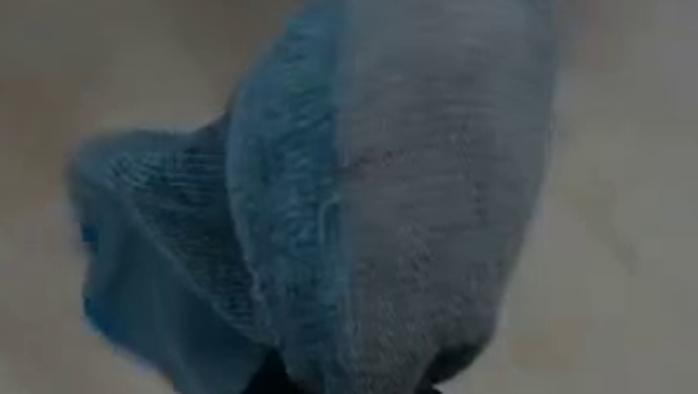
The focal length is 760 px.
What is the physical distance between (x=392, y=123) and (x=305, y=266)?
0.019 meters

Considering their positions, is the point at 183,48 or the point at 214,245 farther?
the point at 183,48

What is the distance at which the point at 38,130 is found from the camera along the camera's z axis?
0.381m

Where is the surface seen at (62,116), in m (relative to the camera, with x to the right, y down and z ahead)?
(-0.149, -0.042, 0.381)

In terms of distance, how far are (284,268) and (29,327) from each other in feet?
1.071

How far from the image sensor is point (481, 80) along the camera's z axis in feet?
0.302

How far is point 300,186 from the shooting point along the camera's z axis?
8.8cm

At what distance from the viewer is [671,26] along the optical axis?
38.6 centimetres

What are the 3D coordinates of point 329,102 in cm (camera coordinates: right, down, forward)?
(-0.3, -1.1, 8.8)

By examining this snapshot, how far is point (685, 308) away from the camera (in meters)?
0.371

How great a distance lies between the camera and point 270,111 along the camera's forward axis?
0.092 meters

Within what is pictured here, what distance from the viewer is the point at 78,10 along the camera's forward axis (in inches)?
15.26

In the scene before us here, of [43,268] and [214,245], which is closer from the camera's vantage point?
[214,245]

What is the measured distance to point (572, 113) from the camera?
1.251 feet

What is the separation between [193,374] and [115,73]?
29.0cm

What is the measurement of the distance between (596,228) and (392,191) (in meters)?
0.309

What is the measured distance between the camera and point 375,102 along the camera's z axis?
0.088 meters

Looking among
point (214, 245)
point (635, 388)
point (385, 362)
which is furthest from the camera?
point (635, 388)

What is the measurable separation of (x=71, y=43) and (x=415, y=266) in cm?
34.7

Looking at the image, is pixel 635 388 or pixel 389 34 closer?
pixel 389 34

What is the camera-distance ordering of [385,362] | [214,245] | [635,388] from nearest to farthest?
[385,362]
[214,245]
[635,388]

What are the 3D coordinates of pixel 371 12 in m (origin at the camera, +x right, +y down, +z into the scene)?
(0.002, -0.021, 0.091)

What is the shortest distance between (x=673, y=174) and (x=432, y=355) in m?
0.325
